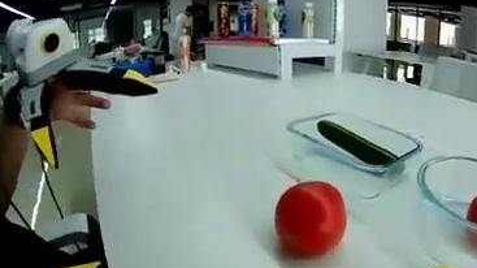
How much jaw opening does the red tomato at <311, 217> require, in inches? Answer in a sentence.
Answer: The real-world width of the red tomato at <311, 217> is close to 2.6 inches.
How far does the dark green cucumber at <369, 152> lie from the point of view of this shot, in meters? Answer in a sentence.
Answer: The dark green cucumber at <369, 152> lies at roughly 0.404 meters from the camera.
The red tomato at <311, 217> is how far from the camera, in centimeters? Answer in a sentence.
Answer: The red tomato at <311, 217> sits 23.7 centimeters from the camera.
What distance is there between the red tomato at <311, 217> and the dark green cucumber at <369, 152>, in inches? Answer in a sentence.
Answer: Measured point to point, the red tomato at <311, 217> and the dark green cucumber at <369, 152> are 8.3 inches apart.
